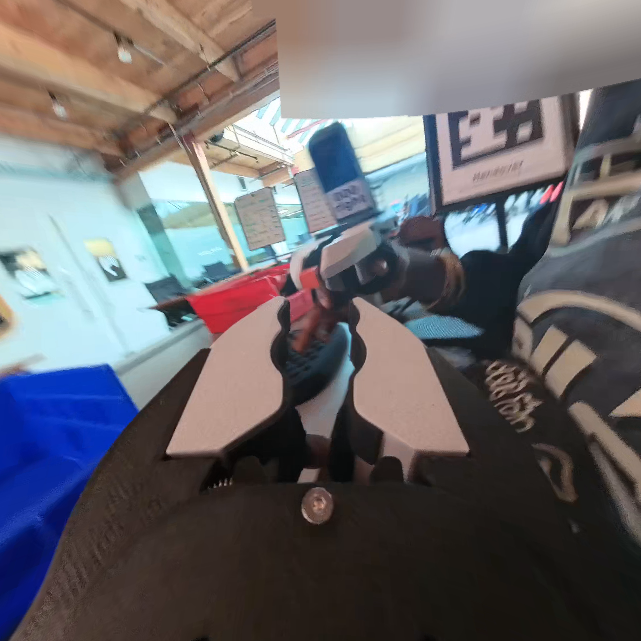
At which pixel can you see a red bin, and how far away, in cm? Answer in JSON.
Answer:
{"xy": [236, 305], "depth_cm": 57.0}

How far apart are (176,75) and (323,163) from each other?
507.7cm

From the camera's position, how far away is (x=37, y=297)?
3754 millimetres

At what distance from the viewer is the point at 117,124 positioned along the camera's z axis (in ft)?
13.883

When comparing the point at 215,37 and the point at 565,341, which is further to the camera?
the point at 215,37

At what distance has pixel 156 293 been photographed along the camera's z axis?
9.967 ft

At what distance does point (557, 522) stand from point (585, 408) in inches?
3.77

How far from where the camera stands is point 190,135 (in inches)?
171.74

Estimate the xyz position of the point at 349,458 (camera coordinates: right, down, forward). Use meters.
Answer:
(0.019, 0.091, 0.177)

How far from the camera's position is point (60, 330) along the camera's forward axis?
3910 mm

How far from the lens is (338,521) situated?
0.048m

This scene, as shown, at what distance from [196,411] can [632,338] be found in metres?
0.155

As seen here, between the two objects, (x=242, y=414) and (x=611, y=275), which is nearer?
(x=242, y=414)

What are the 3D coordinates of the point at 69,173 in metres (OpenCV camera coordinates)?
(-3.888, -2.276, 4.162)

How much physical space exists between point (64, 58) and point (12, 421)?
4.521 m

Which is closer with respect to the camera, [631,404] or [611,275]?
[631,404]

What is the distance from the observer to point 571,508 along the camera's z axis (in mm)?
116

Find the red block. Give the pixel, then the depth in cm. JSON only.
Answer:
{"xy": [309, 279], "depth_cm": 16.0}

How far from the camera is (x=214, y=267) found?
430.2cm
